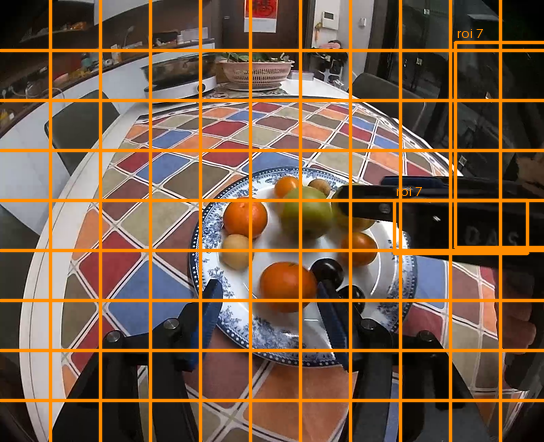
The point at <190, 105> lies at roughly 47.5 centimetres from the camera.
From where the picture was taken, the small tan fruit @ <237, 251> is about 16.2 centimetres away.
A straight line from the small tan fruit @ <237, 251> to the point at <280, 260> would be 4.1 centimetres long.
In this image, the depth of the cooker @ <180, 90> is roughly 46.1 centimetres.
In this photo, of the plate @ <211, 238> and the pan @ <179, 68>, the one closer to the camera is the plate.
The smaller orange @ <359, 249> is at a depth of 16.4 centimetres.
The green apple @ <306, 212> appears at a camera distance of 15.7 centimetres.
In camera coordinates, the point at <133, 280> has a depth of 16.3 centimetres.
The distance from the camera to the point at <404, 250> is 18.1 centimetres.
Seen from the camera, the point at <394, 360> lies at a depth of 6.1 centimetres.
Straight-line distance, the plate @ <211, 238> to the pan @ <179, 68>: 56.5 centimetres.
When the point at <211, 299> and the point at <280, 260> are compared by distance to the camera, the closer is the point at <211, 299>.
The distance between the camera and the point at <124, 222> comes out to 20.7 centimetres.
